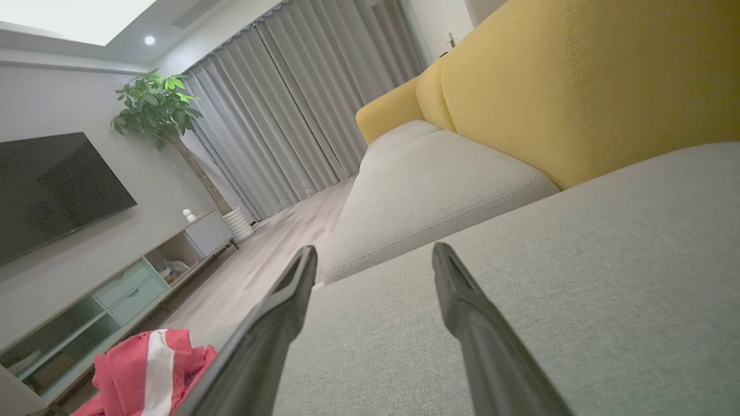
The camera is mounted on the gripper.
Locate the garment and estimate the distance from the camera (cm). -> x=144, y=369, 38 cm
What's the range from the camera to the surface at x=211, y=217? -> 289 cm
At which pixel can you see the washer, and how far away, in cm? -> not in view
